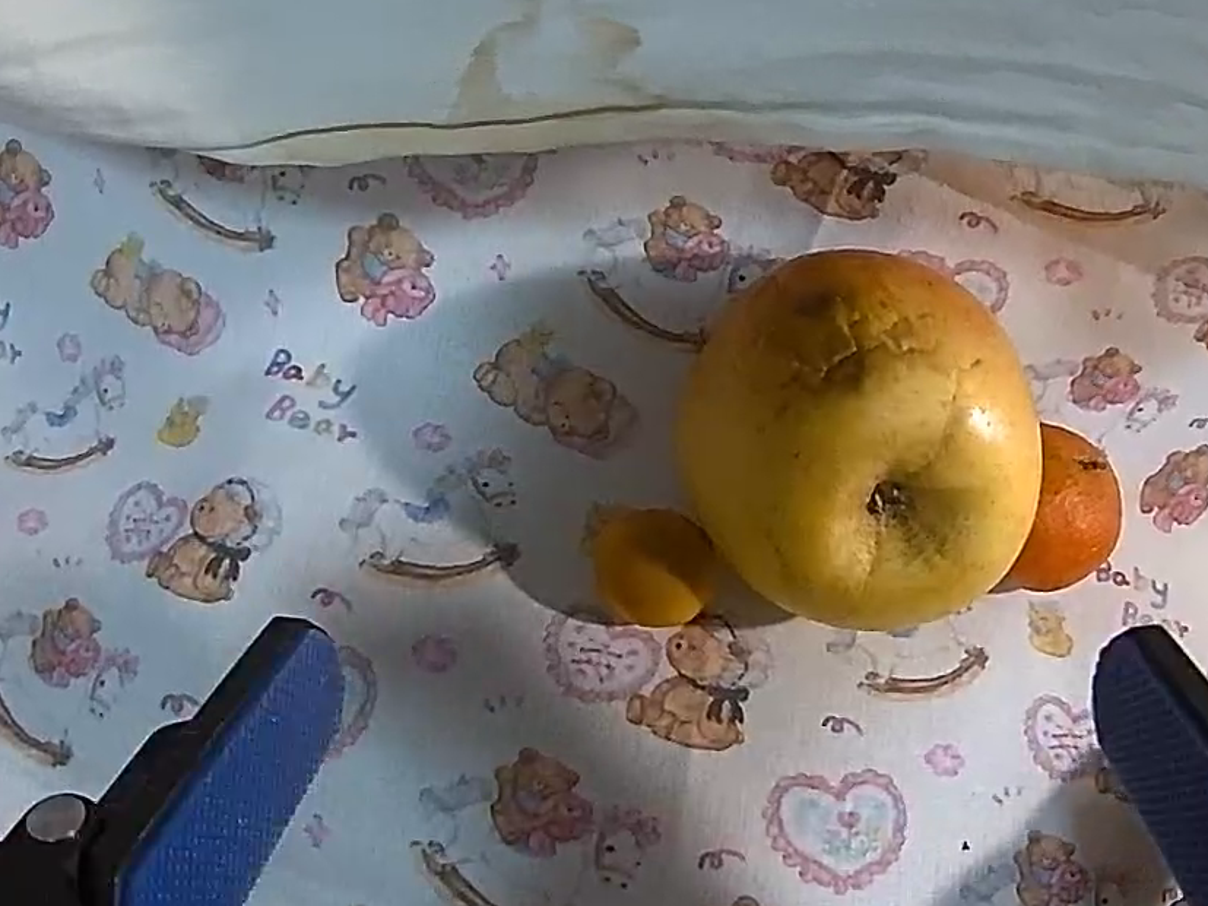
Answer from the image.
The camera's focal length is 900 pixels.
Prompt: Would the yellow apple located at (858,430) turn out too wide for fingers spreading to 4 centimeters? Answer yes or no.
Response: Yes.

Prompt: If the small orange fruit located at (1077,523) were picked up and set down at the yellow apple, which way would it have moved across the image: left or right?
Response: Left.

